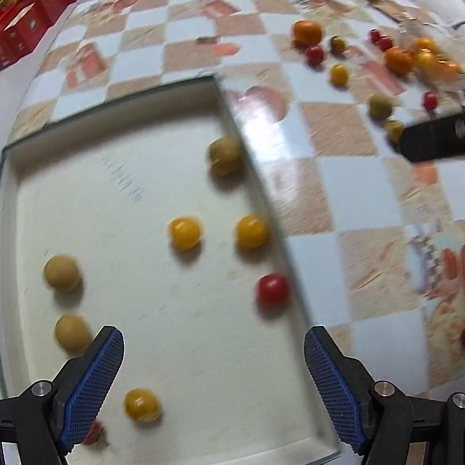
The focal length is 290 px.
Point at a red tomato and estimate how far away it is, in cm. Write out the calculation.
Location: (272, 289)
Opposite edges: (272, 273), (272, 306)
Span in pixels = 306 - 273 = 33 px
Physical span ≈ 2.0 cm
Distance from the camera = focal length * physical span / span in pixels = 290 * 2.0 / 33 = 17.6 cm
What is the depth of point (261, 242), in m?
0.184
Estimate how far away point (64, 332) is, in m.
0.162
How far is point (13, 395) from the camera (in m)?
0.150
